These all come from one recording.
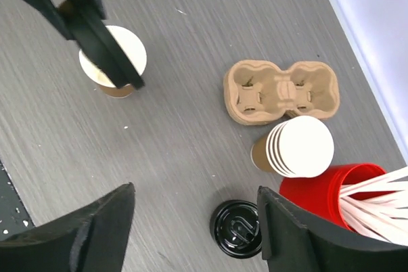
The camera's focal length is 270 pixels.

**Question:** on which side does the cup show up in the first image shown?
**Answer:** left

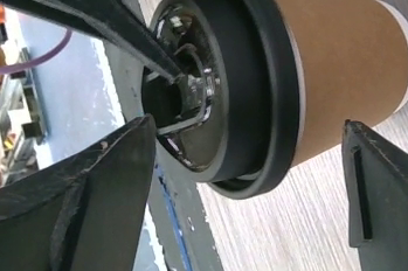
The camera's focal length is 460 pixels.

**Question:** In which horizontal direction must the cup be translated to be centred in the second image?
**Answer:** left

